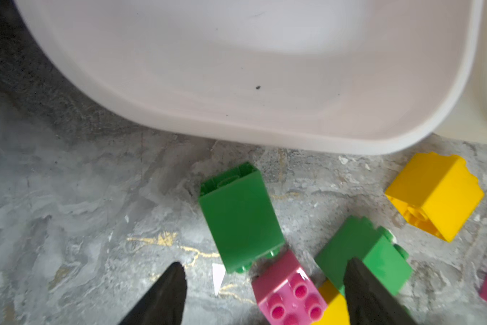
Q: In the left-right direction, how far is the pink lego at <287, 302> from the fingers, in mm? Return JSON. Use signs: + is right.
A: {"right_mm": 14}
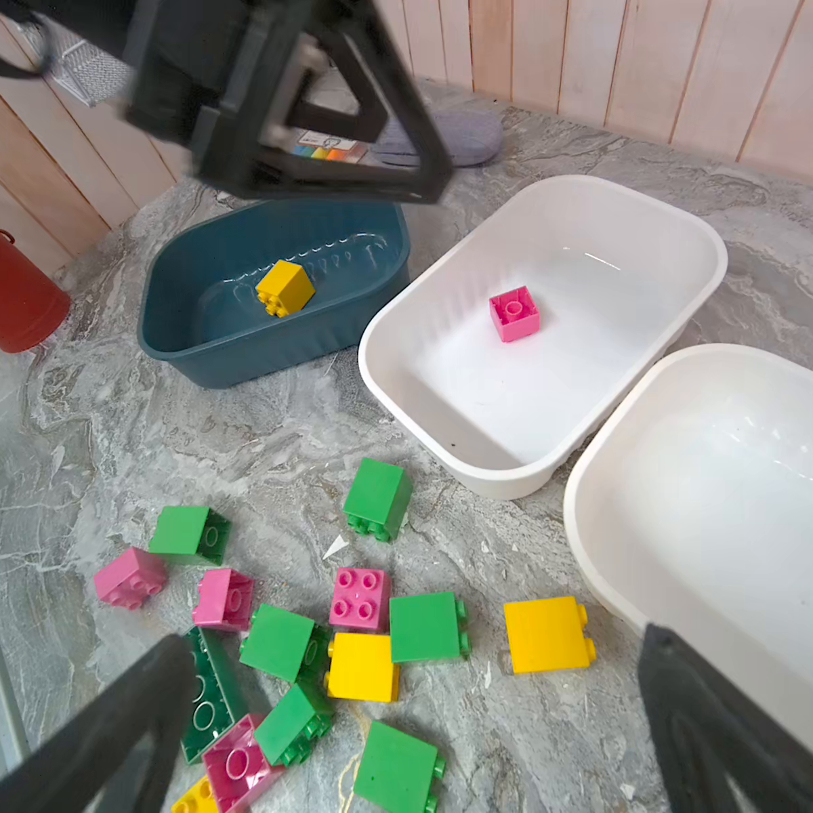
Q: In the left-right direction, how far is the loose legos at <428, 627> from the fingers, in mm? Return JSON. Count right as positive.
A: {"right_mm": 13}
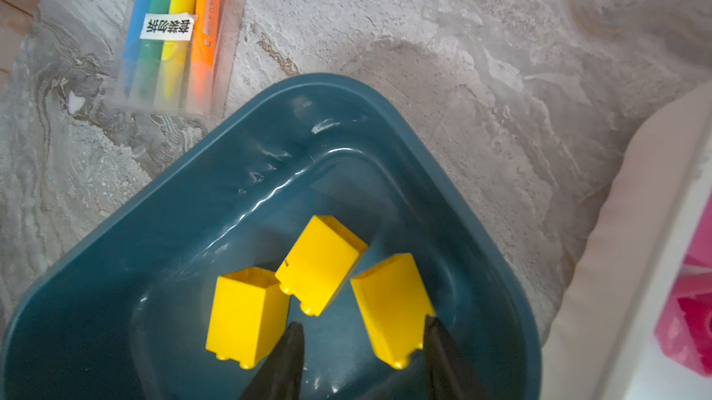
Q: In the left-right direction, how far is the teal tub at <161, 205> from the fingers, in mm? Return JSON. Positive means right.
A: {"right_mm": -102}
